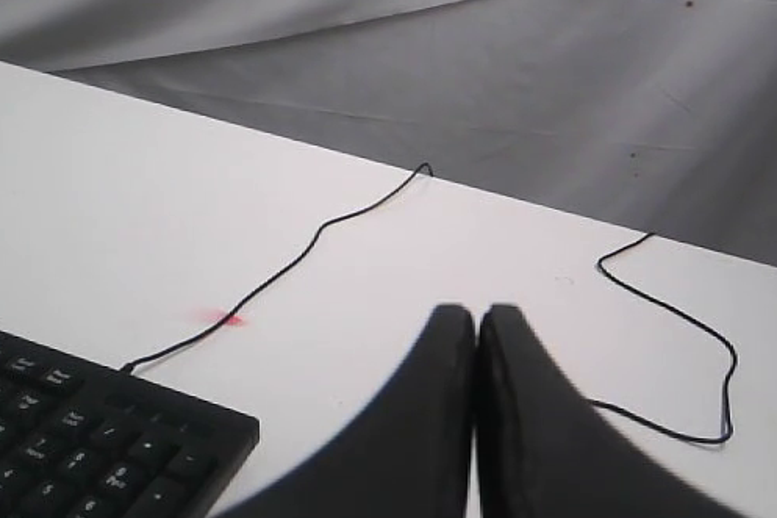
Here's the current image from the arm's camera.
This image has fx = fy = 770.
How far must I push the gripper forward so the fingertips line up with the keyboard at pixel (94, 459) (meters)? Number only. 0.167
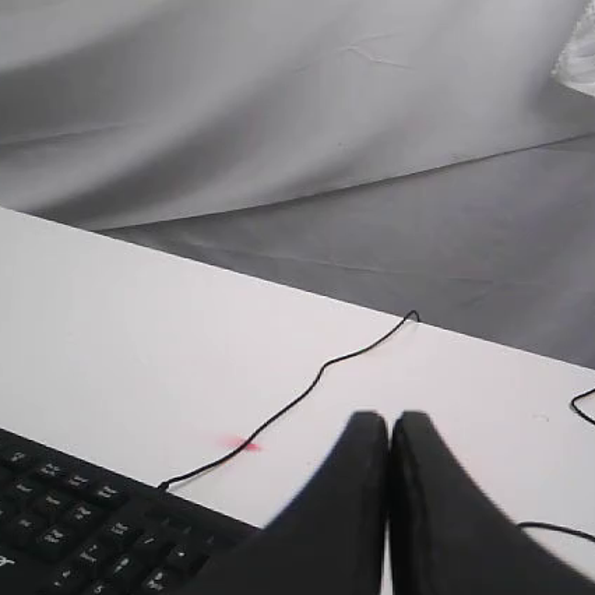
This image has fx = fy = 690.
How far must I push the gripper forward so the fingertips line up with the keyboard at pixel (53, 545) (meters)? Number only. 0.182
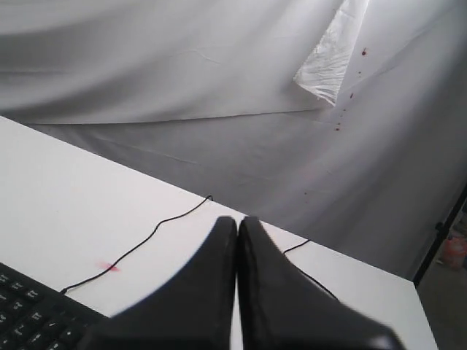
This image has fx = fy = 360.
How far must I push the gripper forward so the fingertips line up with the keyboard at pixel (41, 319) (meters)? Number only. 0.179
